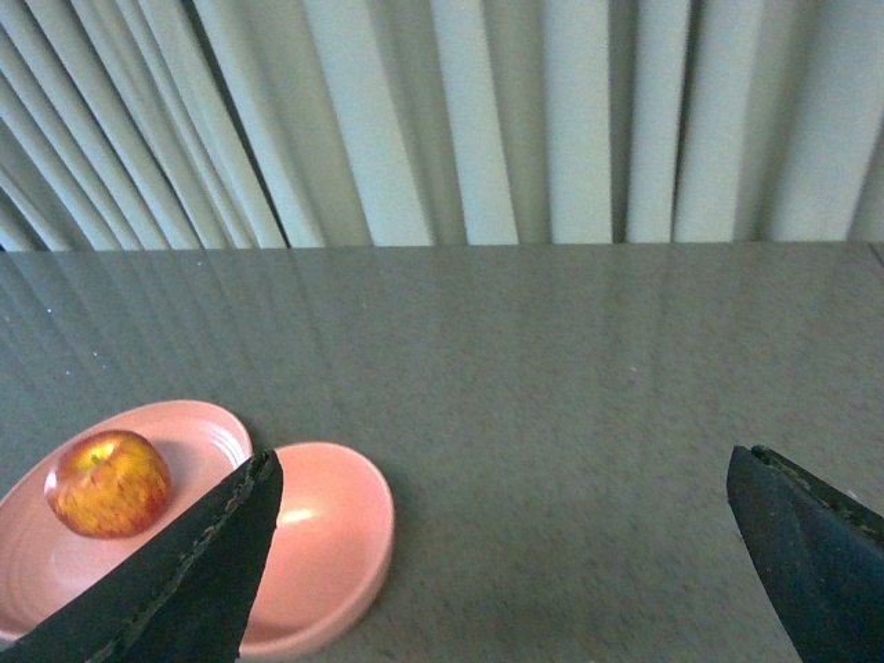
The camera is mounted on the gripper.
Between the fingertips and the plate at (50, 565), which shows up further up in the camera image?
the fingertips

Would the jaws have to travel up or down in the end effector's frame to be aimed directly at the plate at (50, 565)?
down

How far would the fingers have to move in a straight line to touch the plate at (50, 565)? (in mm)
around 432 millimetres

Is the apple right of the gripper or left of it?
left

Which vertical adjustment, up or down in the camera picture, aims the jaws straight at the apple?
down

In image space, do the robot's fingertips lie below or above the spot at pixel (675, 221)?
below

